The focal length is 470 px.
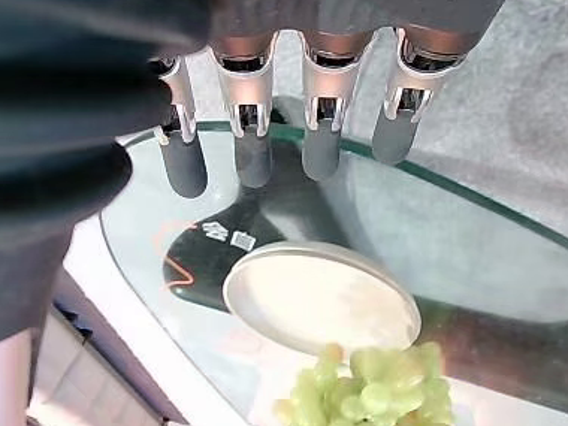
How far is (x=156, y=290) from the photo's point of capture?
58.2 cm

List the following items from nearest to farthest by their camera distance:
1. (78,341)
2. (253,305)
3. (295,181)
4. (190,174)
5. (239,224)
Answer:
(190,174) → (295,181) → (239,224) → (253,305) → (78,341)

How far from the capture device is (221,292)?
530 millimetres

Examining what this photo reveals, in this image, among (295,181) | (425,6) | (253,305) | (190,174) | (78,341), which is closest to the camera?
(425,6)

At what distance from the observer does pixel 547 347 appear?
430 millimetres

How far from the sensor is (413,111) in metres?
0.150

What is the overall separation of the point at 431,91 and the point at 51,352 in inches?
80.53

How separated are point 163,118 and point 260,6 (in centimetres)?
3.1

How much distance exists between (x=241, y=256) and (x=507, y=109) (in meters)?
0.487

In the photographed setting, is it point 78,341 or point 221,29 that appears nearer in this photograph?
point 221,29

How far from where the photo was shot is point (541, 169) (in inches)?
30.29

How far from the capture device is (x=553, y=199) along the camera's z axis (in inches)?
31.49

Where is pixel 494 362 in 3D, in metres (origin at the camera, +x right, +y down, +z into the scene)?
(0.216, 0.154, 0.473)

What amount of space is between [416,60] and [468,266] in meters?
0.298

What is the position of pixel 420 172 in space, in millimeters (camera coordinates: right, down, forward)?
(95, -27, 335)

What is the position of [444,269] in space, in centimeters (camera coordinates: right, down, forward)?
(13.3, 4.7, 38.9)

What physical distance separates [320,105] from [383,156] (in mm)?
32

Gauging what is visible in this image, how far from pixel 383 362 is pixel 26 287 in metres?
0.308

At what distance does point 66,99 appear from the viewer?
5.5 centimetres

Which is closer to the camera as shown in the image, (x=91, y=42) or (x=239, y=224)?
(x=91, y=42)

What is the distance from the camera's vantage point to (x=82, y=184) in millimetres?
62

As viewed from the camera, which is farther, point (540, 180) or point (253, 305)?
point (540, 180)

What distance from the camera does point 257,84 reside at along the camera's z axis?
15.0cm
